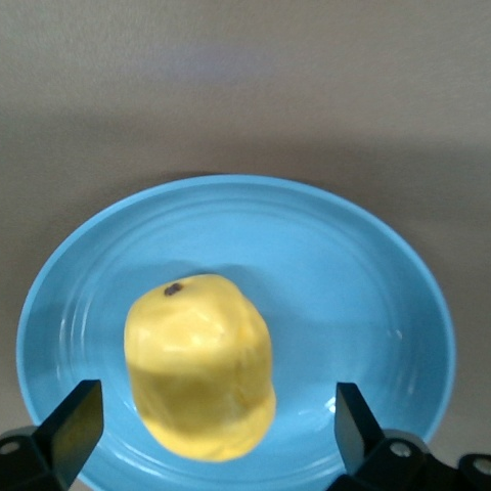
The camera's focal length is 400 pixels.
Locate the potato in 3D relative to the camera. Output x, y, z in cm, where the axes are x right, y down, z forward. -1.9, 4.4, 14.9
